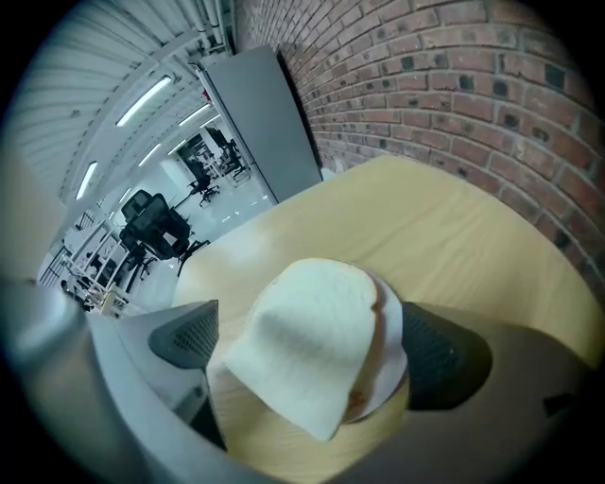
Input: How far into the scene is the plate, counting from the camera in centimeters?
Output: approx. 8.7 centimeters
